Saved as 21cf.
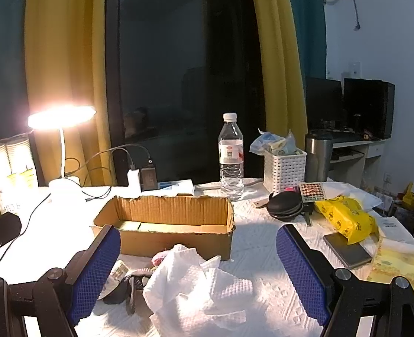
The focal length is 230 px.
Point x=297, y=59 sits 40.2 in from the camera.
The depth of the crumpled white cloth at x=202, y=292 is 9.6 in.
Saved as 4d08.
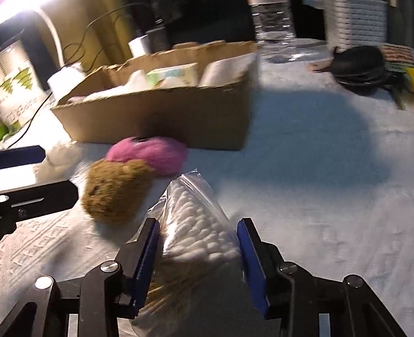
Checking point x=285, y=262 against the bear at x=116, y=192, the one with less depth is point x=285, y=262.
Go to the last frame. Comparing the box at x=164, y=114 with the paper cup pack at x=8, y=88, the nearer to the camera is the box.
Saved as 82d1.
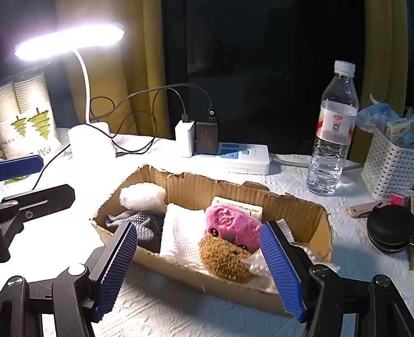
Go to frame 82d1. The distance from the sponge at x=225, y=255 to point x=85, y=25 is 22.2 in.
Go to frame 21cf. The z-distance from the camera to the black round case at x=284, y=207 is 18.6 in.
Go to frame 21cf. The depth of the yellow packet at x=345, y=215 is 15.6 in.
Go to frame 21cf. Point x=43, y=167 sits 25.8 in from the camera.
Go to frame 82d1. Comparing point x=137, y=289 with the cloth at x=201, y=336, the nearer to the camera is the cloth at x=201, y=336.
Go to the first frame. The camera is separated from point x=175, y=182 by 25.8 in.
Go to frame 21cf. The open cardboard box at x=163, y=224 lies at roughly 19.3 in from the camera.
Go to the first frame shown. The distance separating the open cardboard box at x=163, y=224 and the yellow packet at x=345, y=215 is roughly 15.3 in.
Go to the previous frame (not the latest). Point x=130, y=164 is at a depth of 6.6 in.
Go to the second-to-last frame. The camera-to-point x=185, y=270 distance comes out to 4.0 in.
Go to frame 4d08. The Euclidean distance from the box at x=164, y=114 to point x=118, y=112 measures 2.1 in.
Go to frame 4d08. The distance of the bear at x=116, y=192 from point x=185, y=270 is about 3.3 in.
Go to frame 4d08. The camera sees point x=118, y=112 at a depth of 8.2 in.
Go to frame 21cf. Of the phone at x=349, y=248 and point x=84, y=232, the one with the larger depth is point x=84, y=232.
